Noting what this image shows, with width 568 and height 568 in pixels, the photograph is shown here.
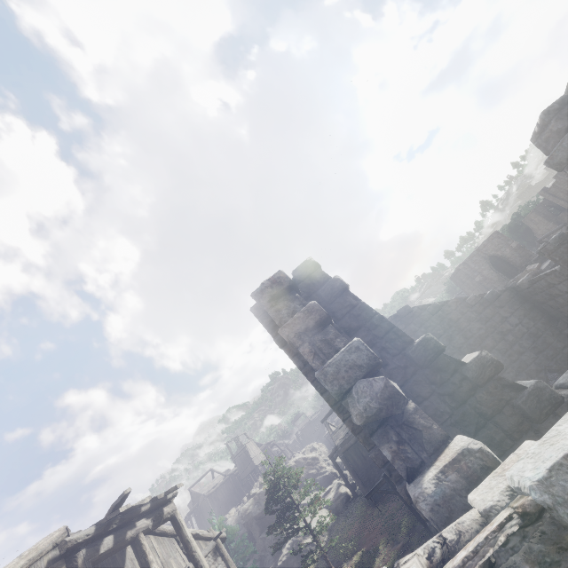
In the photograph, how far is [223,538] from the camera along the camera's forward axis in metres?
16.0

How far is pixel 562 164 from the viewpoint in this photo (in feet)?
23.8

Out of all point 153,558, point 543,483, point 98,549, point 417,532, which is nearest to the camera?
point 543,483

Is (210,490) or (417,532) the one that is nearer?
(417,532)

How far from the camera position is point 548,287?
40.8ft

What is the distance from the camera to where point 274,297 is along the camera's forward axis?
5090 mm

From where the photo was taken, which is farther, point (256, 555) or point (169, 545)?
point (256, 555)

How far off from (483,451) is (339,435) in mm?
31019

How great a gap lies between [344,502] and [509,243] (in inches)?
1311

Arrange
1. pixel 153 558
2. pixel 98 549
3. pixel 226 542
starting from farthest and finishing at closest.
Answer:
pixel 226 542, pixel 153 558, pixel 98 549

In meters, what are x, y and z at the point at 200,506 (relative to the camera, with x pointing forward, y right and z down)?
(50.44, -14.89, 39.48)

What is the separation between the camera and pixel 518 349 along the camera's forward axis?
44.0 feet

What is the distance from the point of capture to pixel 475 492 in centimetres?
203

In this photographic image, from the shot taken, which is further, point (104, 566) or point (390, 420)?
point (104, 566)

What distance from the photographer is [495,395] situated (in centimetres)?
546

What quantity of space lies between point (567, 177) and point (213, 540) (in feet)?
254

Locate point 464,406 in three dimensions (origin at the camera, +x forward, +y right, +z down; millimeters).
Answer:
(5535, 3520, 2378)

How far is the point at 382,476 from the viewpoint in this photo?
13523 mm

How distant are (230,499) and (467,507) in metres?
59.8

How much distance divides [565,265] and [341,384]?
12156 millimetres

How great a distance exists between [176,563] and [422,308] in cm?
1680

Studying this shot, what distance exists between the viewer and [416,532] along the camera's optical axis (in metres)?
17.3

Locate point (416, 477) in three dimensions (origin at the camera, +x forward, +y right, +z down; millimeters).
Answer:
(2750, 1285, 1869)
